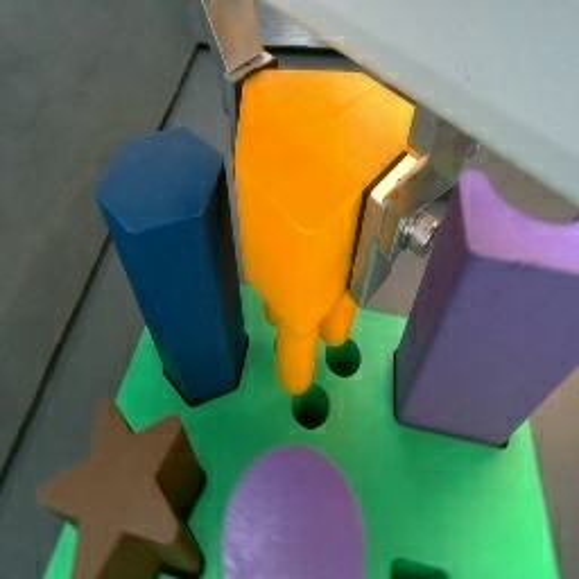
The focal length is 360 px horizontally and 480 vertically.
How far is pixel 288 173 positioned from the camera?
0.372 feet

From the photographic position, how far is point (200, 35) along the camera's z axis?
51.7 centimetres

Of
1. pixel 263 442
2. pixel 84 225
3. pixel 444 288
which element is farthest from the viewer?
pixel 84 225

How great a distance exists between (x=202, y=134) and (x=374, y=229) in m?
0.352

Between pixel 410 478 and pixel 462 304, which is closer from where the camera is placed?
pixel 462 304

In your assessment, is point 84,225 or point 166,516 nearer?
point 166,516

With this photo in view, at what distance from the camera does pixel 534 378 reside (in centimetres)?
15.0

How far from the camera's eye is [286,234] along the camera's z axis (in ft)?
0.357

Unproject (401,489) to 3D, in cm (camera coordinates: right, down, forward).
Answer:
(6.0, 7.5, 17.8)

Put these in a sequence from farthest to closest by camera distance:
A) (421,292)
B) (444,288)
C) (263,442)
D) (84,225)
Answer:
(84,225)
(263,442)
(421,292)
(444,288)

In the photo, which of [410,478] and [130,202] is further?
[410,478]

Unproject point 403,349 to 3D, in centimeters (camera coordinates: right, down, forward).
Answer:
(6.7, 2.4, 19.5)

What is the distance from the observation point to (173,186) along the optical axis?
0.135 meters

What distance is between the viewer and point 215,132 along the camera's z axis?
1.367ft

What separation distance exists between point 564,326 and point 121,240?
6.60 inches

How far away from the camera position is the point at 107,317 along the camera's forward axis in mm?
291

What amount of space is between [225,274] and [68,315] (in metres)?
0.190

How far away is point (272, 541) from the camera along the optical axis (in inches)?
4.76

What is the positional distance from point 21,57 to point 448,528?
41.3 cm

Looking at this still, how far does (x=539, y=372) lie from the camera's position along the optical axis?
0.147m

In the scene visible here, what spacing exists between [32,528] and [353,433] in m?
0.200

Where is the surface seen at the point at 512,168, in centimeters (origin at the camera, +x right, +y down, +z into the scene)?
(25.0, -10.1, 38.2)

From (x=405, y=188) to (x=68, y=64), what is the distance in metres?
0.369
